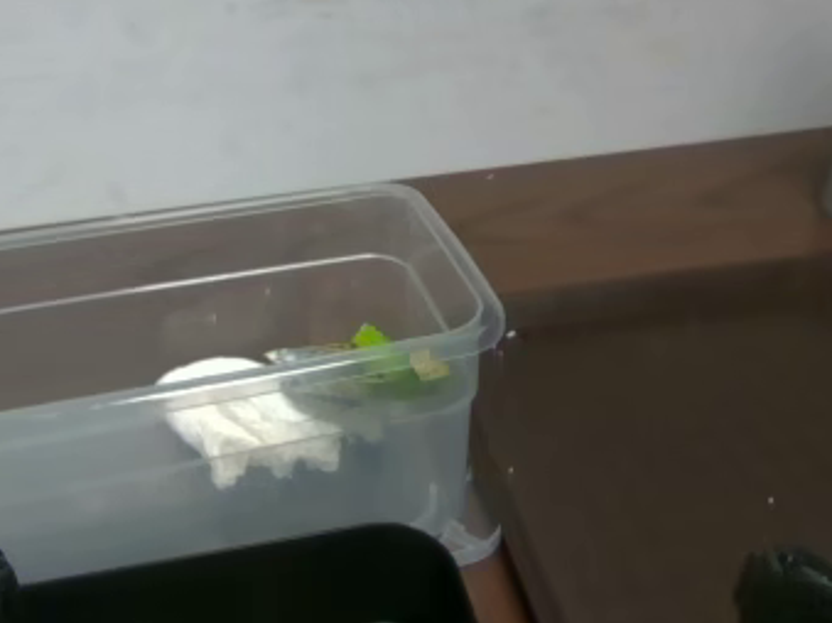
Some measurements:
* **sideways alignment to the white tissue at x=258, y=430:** left: 1.5in
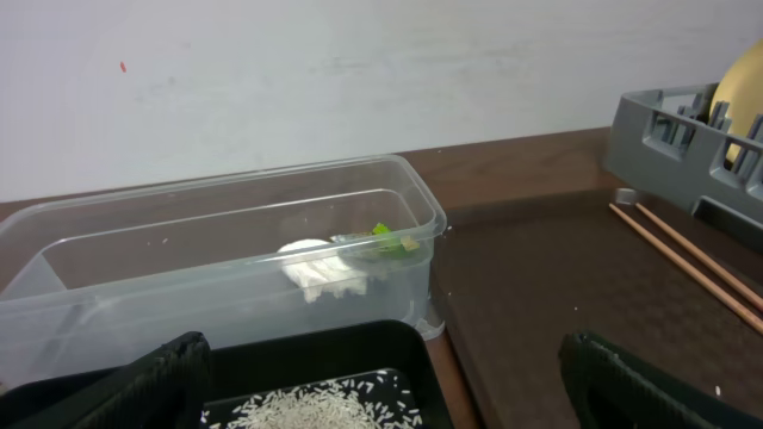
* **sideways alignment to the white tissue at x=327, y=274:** left: 1.5in
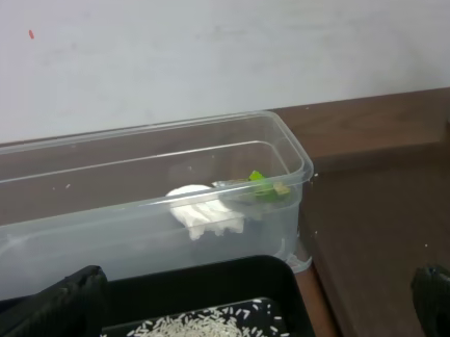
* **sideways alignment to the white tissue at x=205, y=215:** left: 1.6in
